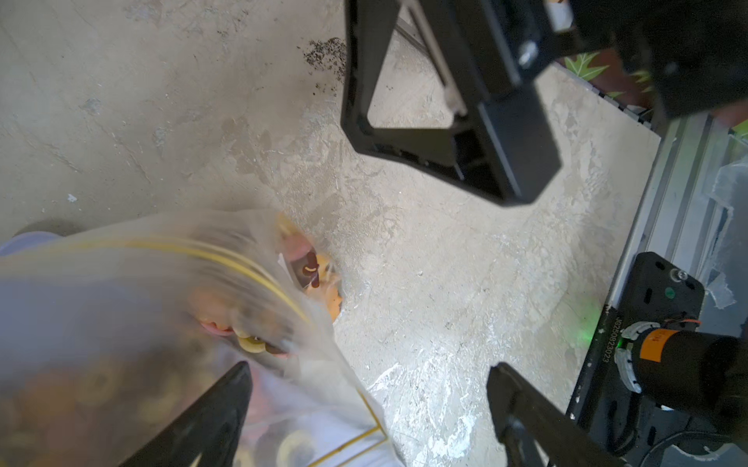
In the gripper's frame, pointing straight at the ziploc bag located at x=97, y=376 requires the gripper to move down.
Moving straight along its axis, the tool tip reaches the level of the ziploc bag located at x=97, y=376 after 6.5 cm.
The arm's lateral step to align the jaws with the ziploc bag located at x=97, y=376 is 20.4 cm to the left.
